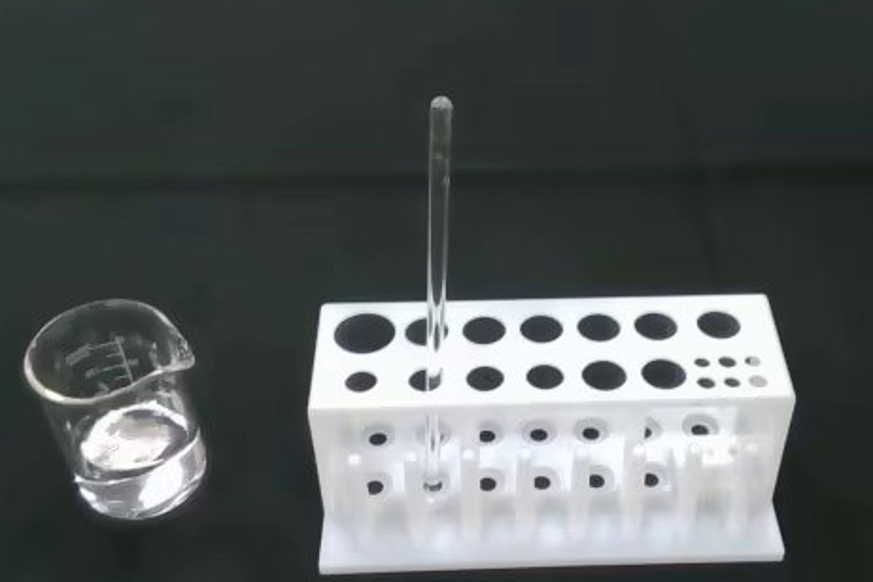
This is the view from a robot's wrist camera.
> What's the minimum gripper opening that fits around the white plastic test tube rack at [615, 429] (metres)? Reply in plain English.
The breadth of the white plastic test tube rack at [615, 429] is about 0.131 meters.
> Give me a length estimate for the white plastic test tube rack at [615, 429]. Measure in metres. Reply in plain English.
At its longest, the white plastic test tube rack at [615, 429] measures roughly 0.225 meters.
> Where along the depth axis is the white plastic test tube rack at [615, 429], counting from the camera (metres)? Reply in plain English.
From the lens, the white plastic test tube rack at [615, 429] is about 0.551 meters away.
